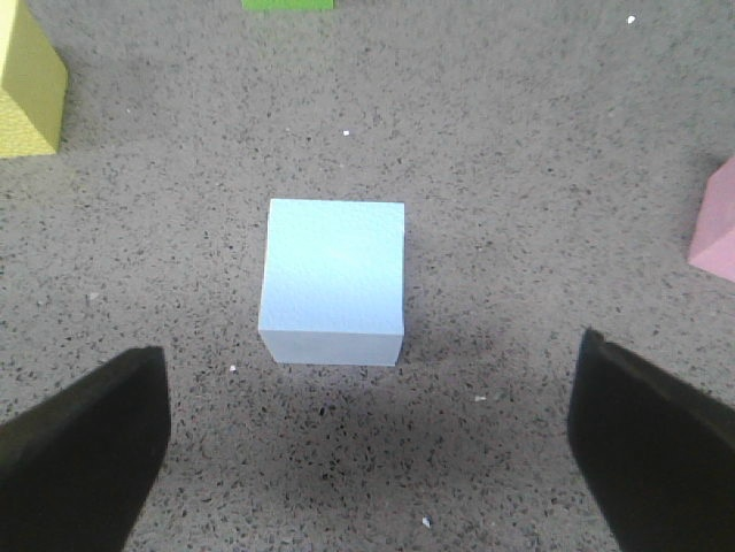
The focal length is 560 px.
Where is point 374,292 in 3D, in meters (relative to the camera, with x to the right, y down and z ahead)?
(0.003, 0.017, 0.233)

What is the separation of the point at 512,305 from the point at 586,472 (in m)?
0.21

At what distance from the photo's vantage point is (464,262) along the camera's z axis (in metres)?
0.31

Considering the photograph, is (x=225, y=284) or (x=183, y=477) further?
(x=225, y=284)

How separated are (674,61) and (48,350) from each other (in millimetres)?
405

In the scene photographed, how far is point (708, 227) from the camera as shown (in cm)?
29.8

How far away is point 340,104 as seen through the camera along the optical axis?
1.148 feet

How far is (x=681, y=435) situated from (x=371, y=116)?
29.5 cm

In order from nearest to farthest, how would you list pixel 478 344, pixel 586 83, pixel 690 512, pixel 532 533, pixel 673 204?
pixel 690 512 → pixel 532 533 → pixel 478 344 → pixel 673 204 → pixel 586 83

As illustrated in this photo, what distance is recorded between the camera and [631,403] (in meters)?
0.08

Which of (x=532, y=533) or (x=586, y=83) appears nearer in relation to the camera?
(x=532, y=533)

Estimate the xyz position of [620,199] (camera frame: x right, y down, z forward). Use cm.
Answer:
(14.4, -2.9, 32.3)

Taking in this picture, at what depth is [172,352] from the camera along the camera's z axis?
0.28 meters

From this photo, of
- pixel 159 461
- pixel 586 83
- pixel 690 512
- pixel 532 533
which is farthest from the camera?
pixel 586 83

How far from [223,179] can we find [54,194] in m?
0.09

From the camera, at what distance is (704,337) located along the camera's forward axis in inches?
11.39

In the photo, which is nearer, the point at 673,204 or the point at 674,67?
the point at 673,204

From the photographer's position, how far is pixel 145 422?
0.09 metres

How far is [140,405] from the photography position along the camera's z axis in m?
0.09

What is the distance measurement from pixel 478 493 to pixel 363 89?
0.785 feet

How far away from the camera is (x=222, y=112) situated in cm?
34.6

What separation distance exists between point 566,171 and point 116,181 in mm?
260

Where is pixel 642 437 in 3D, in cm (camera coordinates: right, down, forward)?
(3.9, 2.7, 8.1)
